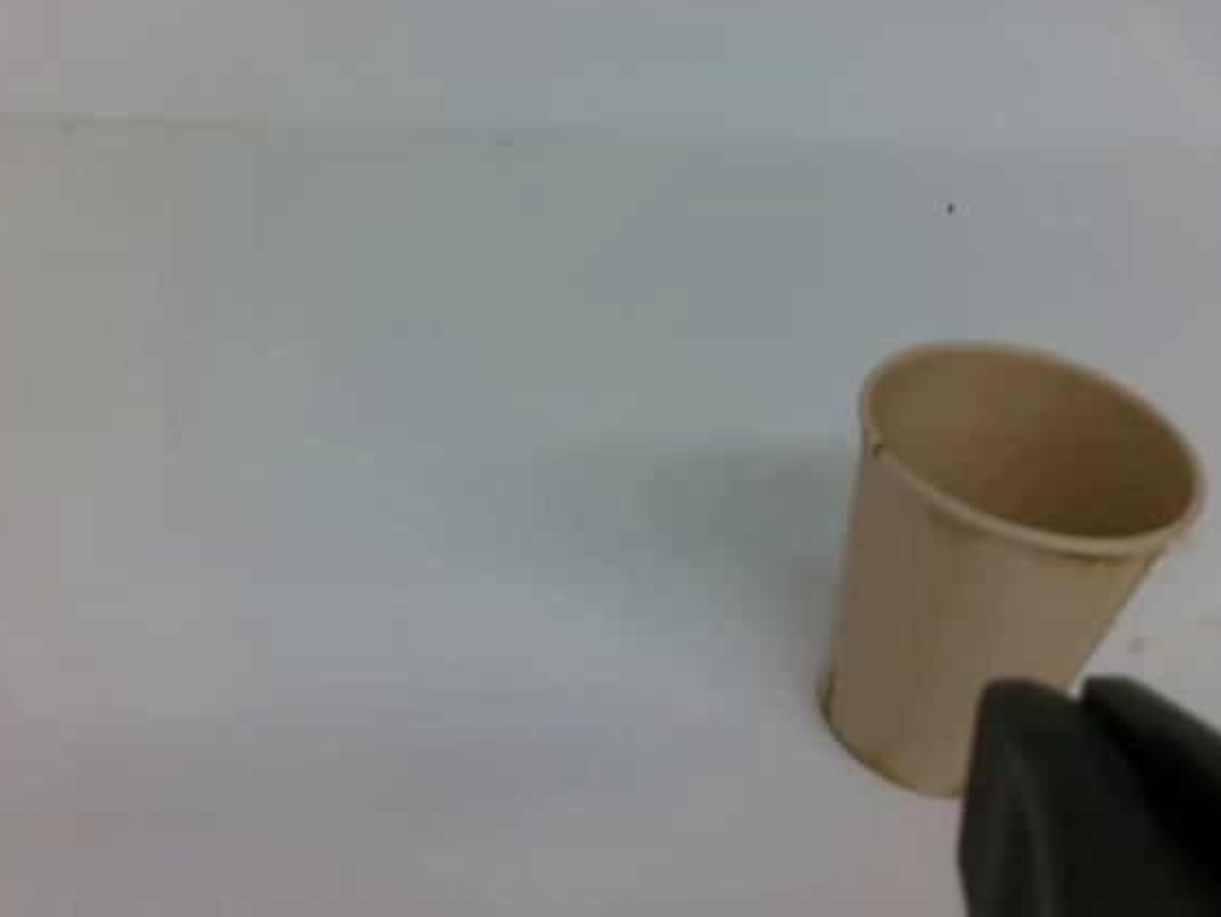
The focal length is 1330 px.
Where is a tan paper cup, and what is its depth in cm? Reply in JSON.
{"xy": [1022, 489], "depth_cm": 31.4}
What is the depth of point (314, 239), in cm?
50.5
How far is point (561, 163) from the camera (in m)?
0.569
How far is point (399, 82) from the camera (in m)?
0.570
